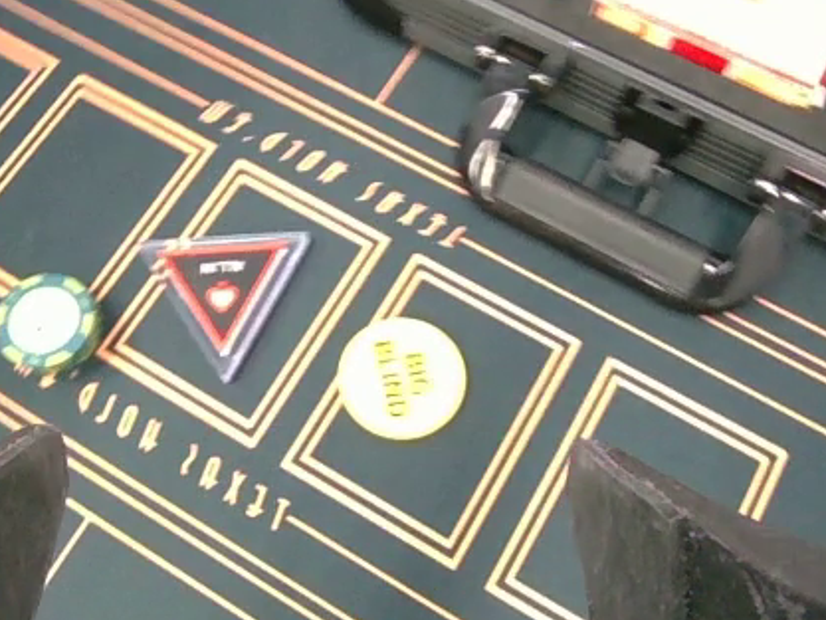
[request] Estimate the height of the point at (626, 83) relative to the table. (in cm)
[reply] 4.9
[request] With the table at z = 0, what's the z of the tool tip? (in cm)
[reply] 18.7
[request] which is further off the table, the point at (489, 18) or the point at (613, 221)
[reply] point at (489, 18)
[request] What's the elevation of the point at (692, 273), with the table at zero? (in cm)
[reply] 2.2
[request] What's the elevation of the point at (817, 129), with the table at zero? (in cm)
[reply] 5.5
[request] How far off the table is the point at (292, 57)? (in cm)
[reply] 0.0
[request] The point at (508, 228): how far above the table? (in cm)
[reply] 0.0
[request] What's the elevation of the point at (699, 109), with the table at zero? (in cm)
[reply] 5.4
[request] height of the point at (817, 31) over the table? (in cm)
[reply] 6.2
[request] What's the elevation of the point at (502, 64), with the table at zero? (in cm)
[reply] 4.5
